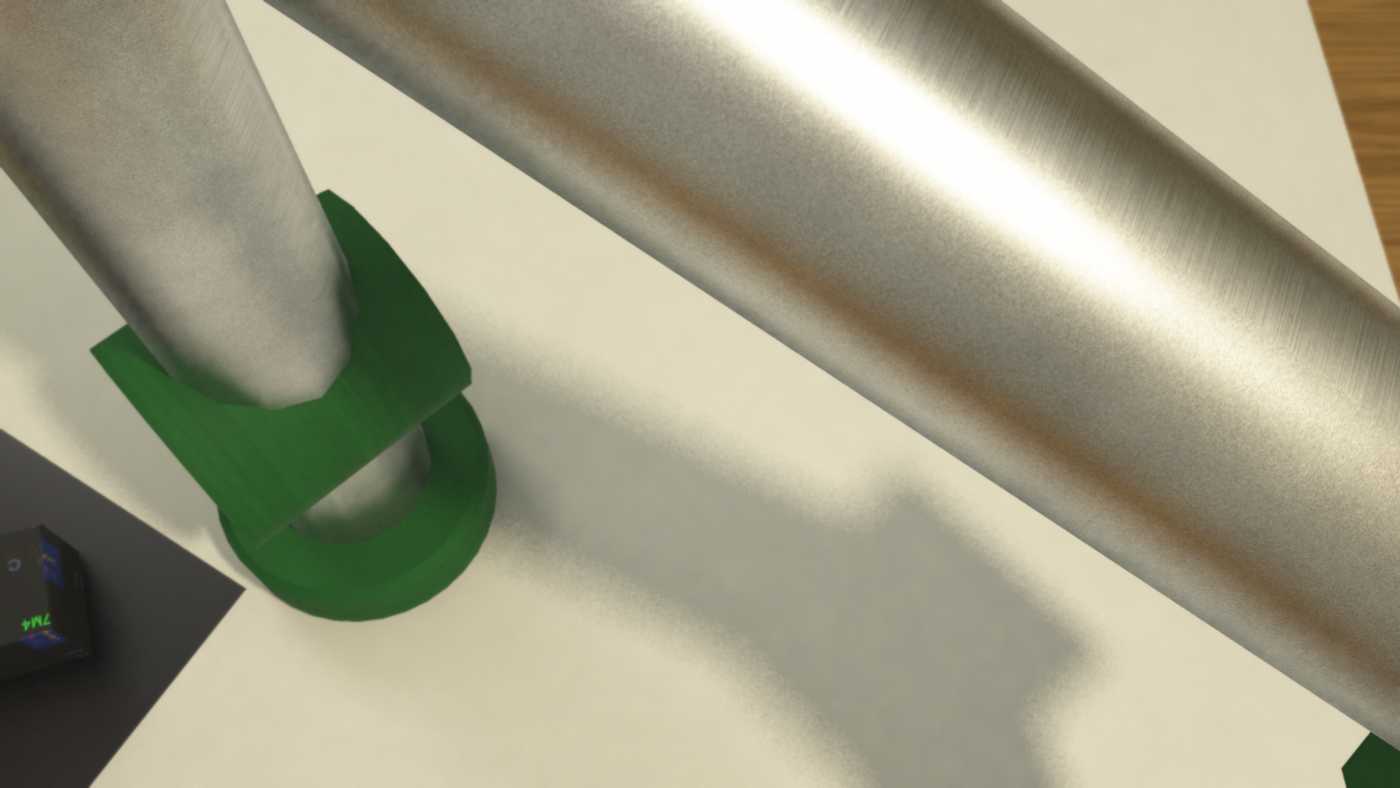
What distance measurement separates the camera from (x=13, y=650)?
19.46 inches

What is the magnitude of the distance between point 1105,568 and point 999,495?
0.177 feet

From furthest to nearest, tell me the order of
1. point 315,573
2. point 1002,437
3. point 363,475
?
point 315,573 → point 363,475 → point 1002,437

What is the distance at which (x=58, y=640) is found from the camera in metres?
0.500

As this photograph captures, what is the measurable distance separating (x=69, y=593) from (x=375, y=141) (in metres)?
0.257

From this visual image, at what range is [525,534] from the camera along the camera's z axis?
0.549 metres

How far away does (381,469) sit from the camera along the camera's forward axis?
1.540ft

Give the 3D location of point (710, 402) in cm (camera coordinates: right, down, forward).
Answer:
(0.5, 0.4, 57.7)

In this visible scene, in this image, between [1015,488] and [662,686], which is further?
[662,686]

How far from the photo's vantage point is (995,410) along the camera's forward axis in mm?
200

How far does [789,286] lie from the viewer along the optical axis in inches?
7.61

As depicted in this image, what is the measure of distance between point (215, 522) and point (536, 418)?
14.4 centimetres

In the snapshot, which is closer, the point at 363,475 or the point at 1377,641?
the point at 1377,641

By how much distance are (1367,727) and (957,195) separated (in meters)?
0.143

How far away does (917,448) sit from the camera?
57.0 cm

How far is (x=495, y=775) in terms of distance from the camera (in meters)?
0.505

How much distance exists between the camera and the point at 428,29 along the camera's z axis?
17.7cm

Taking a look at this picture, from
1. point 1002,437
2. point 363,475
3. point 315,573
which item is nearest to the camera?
point 1002,437

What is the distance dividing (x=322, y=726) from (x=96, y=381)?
196mm

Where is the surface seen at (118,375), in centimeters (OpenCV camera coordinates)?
(-17.8, -0.6, 39.0)

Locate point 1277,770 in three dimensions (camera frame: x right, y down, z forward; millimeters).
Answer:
(233, 152, 512)

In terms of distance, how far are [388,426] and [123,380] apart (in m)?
0.083
